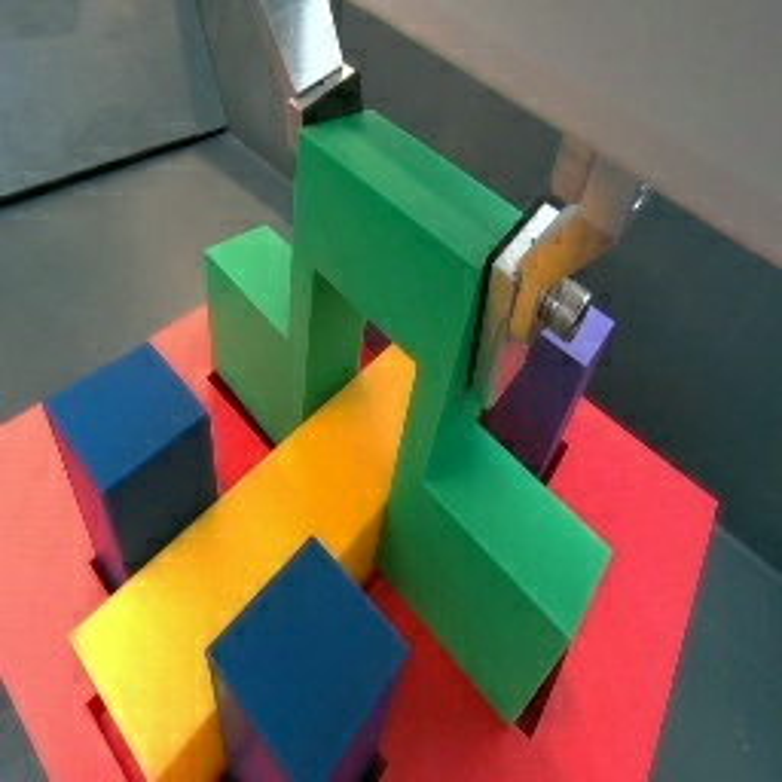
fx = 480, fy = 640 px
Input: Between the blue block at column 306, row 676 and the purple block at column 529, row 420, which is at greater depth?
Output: the purple block
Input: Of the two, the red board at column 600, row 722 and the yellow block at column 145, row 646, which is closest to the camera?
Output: the yellow block
